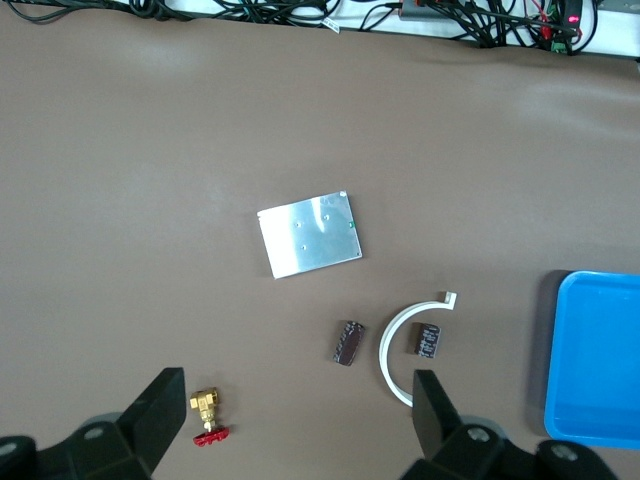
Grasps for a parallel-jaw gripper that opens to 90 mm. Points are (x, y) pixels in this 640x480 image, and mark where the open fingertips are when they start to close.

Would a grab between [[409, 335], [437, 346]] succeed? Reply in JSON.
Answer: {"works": true}

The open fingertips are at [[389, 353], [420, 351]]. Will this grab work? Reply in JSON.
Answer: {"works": false, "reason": "finger_hits_object"}

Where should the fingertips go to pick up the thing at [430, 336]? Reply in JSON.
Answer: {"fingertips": [[404, 345], [443, 329]]}

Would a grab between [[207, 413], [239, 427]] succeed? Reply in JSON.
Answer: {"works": false, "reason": "finger_hits_object"}

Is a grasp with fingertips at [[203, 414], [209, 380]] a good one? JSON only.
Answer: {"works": false, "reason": "finger_hits_object"}

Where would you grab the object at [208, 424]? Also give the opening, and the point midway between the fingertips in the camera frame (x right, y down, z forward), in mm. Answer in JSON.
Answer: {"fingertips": [[197, 416], [222, 410]], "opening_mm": 39, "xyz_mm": [-172, 257, 586]}

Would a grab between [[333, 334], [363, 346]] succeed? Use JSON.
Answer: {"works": true}

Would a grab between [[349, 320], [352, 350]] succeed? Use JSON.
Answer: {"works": false, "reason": "finger_hits_object"}

